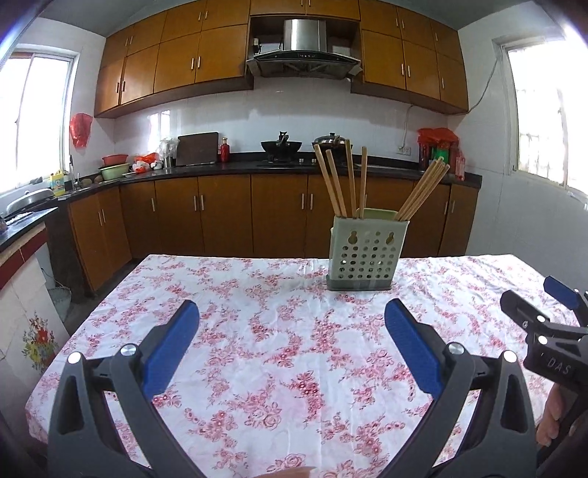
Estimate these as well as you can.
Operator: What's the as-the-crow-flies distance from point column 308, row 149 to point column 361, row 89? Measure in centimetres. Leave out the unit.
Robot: 69
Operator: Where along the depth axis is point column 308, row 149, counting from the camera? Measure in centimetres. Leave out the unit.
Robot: 177
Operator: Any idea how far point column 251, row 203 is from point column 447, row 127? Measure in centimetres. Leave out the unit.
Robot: 202
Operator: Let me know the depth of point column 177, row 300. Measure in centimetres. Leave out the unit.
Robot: 33
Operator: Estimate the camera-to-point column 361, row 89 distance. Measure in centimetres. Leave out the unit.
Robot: 146
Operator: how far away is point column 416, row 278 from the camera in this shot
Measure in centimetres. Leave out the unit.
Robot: 41
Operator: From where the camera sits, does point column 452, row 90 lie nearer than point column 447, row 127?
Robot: Yes
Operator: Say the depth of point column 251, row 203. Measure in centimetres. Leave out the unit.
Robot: 140
